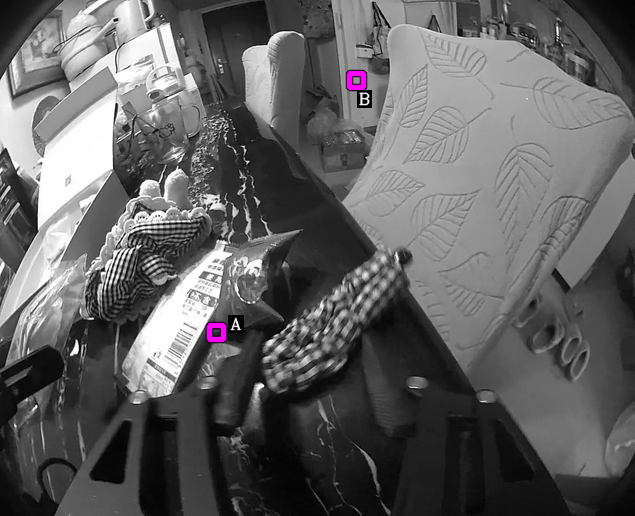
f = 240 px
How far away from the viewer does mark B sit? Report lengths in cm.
Mark B sits 145.2cm from the camera.
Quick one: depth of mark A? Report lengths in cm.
By my estimate, mark A is 13.7cm from the camera.
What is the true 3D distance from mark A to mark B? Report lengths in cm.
From mark A to mark B it is 203.9cm.
